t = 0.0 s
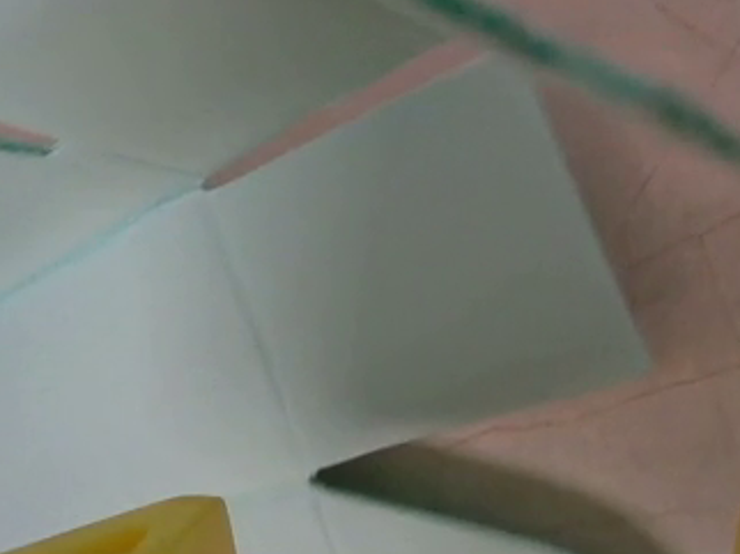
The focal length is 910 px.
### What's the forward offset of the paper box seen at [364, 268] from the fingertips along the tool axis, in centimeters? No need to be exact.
3 cm

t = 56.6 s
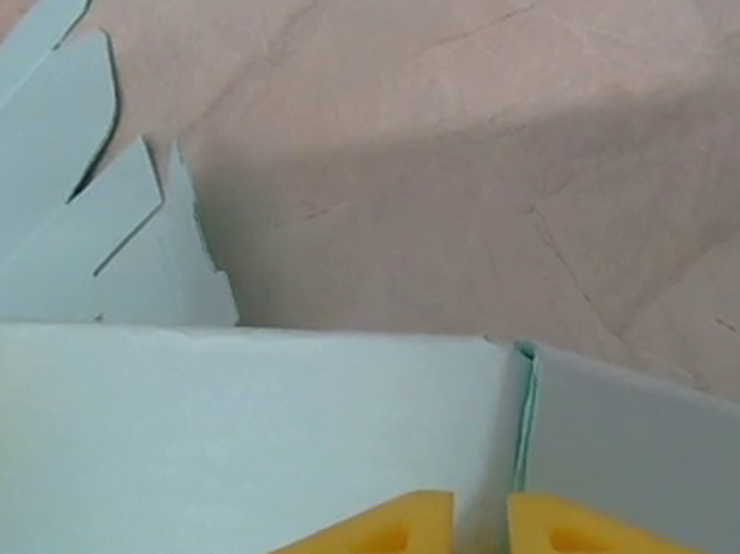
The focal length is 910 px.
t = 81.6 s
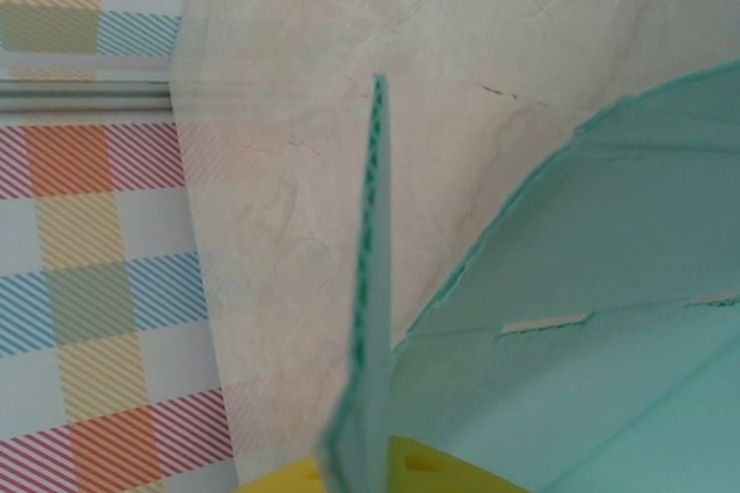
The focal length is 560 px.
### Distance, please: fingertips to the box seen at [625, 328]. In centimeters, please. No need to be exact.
10 cm

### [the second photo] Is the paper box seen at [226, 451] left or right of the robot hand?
left

